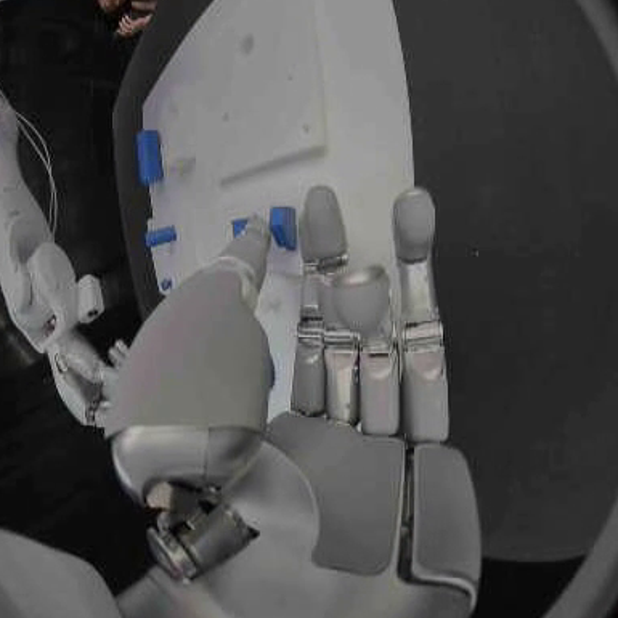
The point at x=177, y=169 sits two hundred twenty millimetres from the camera.
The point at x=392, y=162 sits one hundred eleven millimetres from the camera.
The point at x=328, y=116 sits one hundred nineteen millimetres from the camera.
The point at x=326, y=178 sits one hundred thirty-five millimetres from the camera.
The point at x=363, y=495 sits sixty-seven millimetres from the camera.
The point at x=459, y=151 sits eighty-nine millimetres from the camera.
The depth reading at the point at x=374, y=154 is one hundred fourteen millimetres.
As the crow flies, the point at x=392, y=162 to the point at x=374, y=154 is eleven millimetres.
